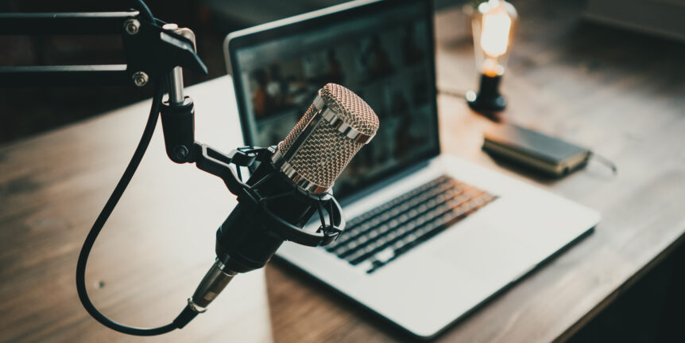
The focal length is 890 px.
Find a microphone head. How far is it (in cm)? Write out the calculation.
Pixel: (326, 138)
Opposite edges: (292, 181), (359, 97)
Size in pixels = √((359 − 292)² + (181 − 97)²) = 107 px
Physical size ≈ 7.8 cm
Depth = focal length × physical size / size in pixels = 890 × 7.8 / 107 = 64.9 cm
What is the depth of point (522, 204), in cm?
107.4
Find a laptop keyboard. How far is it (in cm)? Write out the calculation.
Pixel: (406, 221)
Opposite edges: (336, 255), (481, 189)
Size in pixels = √((481 − 336)² + (255 − 189)²) = 159 px
Physical size ≈ 18.4 cm
Depth = focal length × physical size / size in pixels = 890 × 18.4 / 159 = 103.0 cm
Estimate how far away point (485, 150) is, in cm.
122.8
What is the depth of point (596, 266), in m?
0.97
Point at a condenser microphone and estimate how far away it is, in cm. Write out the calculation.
Pixel: (291, 190)
Opposite edges: (195, 313), (361, 99)
Size in pixels = √((361 − 195)² + (313 − 99)²) = 271 px
Physical size ≈ 20.0 cm
Depth = focal length × physical size / size in pixels = 890 × 20.0 / 271 = 65.7 cm
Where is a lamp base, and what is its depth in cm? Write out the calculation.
Pixel: (487, 96)
Opposite edges: (479, 112), (497, 76)
Size in pixels = √((497 − 479)² + (112 − 76)²) = 40 px
Physical size ≈ 6.2 cm
Depth = focal length × physical size / size in pixels = 890 × 6.2 / 40 = 137.9 cm
